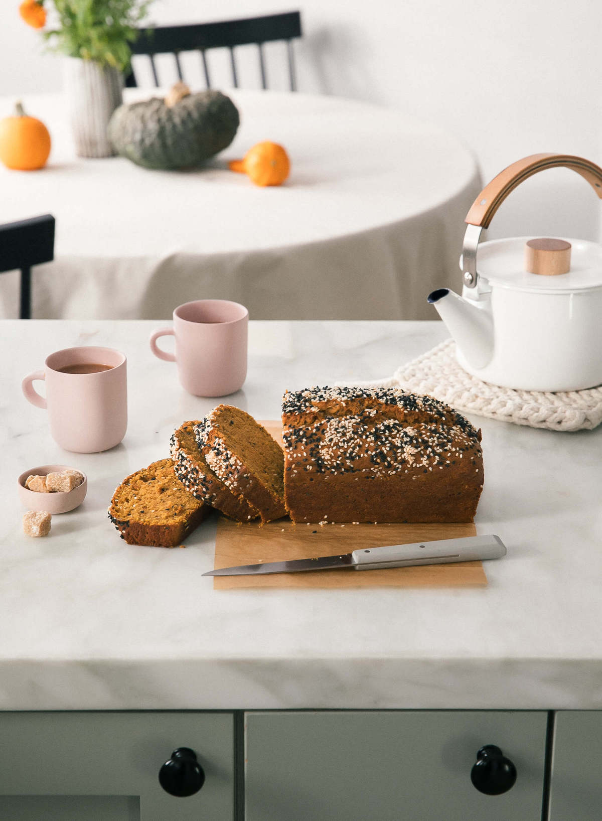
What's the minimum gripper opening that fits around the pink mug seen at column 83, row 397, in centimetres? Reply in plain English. Just about 7.7 centimetres.
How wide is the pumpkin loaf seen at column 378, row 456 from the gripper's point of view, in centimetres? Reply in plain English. 10.1 centimetres
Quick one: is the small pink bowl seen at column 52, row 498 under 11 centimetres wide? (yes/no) Yes
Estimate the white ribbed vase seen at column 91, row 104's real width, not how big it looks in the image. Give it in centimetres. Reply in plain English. Roughly 8.7 centimetres.
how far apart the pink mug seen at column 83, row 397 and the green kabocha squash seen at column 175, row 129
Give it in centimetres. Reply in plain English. They're about 108.3 centimetres apart.
